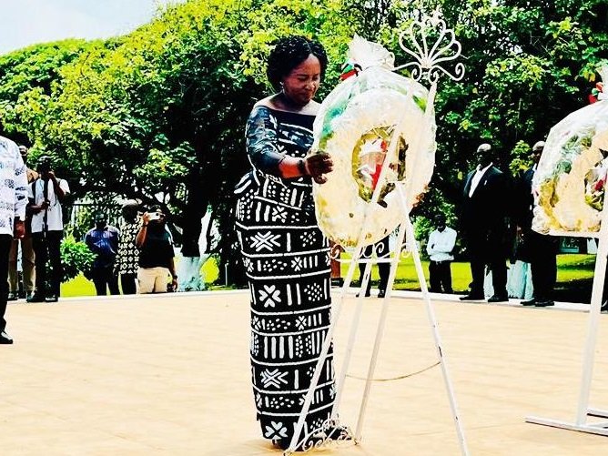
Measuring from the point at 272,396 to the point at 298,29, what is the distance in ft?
78.4

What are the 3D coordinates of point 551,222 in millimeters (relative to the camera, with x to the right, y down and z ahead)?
(1505, -33, 6733)

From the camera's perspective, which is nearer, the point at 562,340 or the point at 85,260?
the point at 562,340

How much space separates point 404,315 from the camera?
13635mm

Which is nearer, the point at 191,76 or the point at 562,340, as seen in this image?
the point at 562,340

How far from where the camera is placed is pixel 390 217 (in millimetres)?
5626

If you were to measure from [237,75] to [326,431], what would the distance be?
72.4 ft

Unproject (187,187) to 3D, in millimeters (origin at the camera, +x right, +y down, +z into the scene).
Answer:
(-3035, -1063, 28667)

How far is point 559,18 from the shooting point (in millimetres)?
20367

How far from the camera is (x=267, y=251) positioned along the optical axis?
5.64m

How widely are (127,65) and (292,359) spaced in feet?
79.5

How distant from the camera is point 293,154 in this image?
563 centimetres

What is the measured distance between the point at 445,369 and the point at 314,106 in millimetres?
1644

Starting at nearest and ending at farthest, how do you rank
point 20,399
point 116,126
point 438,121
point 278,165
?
point 278,165 < point 20,399 < point 438,121 < point 116,126

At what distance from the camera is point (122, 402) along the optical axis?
7178 mm

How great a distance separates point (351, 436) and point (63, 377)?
333cm

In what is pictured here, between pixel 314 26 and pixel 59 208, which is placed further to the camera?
pixel 314 26

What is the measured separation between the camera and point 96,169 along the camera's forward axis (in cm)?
2782

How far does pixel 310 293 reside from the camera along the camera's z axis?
18.6ft

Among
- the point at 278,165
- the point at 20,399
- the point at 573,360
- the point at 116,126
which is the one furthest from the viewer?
the point at 116,126

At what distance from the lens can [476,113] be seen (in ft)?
68.7

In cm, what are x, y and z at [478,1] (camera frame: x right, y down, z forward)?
(337, -438, 2136)

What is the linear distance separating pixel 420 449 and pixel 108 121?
904 inches
